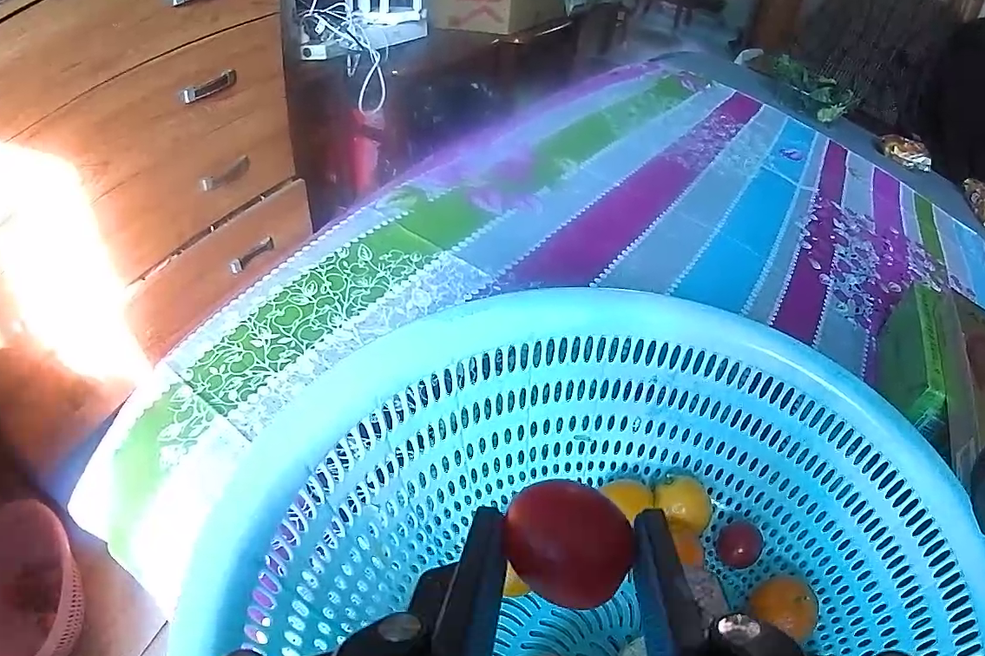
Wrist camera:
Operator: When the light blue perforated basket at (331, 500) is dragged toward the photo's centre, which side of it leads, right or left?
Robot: right
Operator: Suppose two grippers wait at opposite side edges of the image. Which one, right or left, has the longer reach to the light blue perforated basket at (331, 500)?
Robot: right
